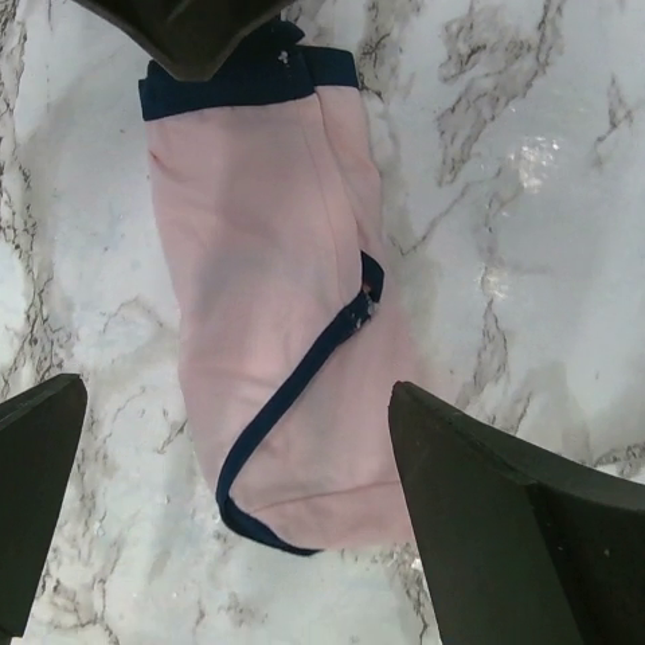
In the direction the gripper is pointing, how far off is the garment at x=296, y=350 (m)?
0.055
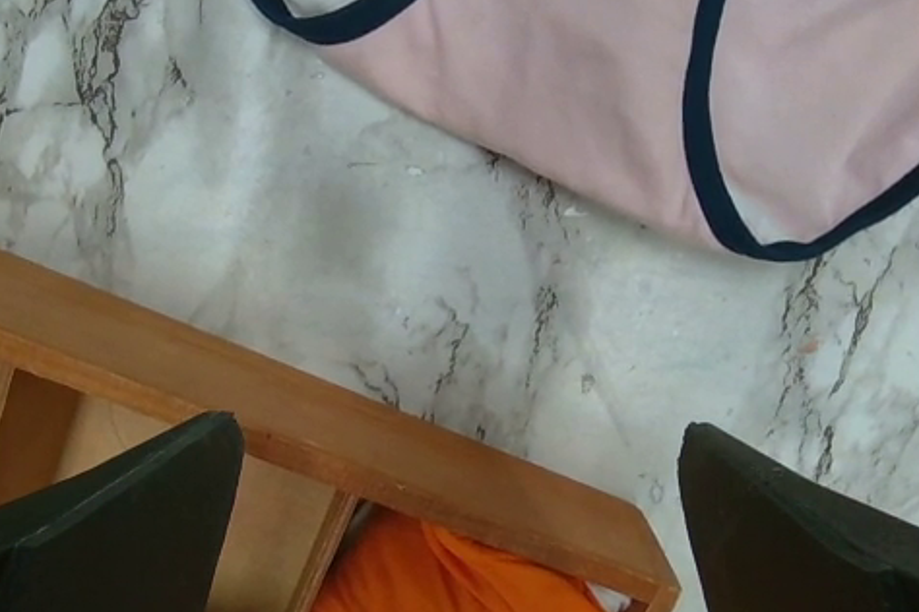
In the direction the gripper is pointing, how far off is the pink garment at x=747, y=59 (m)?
0.112
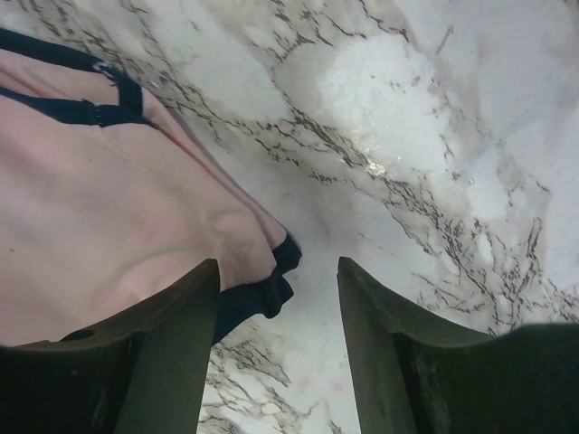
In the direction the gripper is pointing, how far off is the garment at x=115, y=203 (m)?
0.022
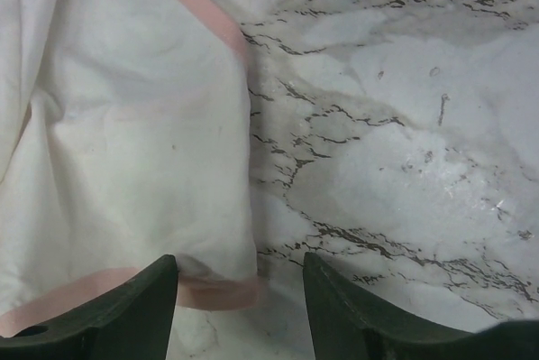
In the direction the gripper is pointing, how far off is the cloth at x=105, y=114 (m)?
0.051
